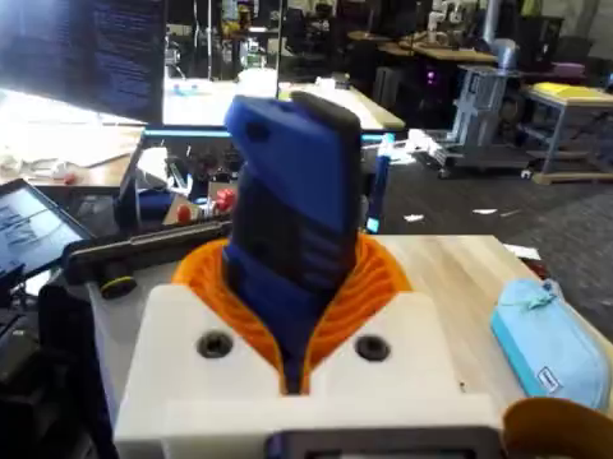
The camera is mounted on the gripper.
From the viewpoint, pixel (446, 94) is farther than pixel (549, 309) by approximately 13.9ft.
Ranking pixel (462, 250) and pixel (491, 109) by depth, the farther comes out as pixel (491, 109).
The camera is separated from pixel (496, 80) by 13.7ft.
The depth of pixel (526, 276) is 3.1ft.
